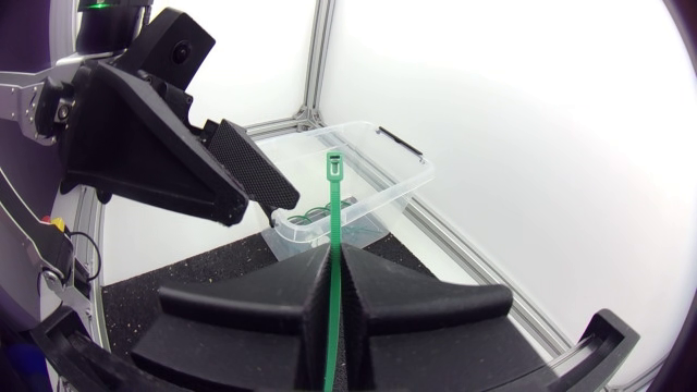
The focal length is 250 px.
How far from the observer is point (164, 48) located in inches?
4.06

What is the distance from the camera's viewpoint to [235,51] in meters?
0.56

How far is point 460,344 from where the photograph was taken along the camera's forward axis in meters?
0.03

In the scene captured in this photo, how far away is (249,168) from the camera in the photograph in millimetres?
147

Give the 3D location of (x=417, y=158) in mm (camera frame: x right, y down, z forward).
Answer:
(139, -45, 418)

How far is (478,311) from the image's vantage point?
36mm

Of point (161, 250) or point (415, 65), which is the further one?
point (415, 65)

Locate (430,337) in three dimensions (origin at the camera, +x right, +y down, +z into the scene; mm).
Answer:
(17, 27, 36)

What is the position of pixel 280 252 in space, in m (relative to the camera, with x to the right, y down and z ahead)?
(-0.094, 0.112, 0.388)

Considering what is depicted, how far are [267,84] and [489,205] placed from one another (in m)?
0.67

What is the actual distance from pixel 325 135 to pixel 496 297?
420mm

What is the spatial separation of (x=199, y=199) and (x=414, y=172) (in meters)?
0.40

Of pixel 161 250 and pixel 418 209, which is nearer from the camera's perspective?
pixel 161 250

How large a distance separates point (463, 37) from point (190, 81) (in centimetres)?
45.8

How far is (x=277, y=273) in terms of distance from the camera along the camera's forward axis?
0.06m

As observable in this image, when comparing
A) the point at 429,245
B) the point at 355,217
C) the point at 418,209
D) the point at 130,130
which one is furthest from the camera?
the point at 418,209

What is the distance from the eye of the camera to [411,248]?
49.1cm

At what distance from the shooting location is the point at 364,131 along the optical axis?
0.49m

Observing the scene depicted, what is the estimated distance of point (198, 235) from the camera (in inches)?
16.85

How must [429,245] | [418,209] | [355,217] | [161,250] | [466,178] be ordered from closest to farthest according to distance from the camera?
[355,217] < [161,250] < [466,178] < [429,245] < [418,209]

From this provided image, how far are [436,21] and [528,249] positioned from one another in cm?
49.5

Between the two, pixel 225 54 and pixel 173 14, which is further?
pixel 225 54

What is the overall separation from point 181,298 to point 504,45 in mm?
496
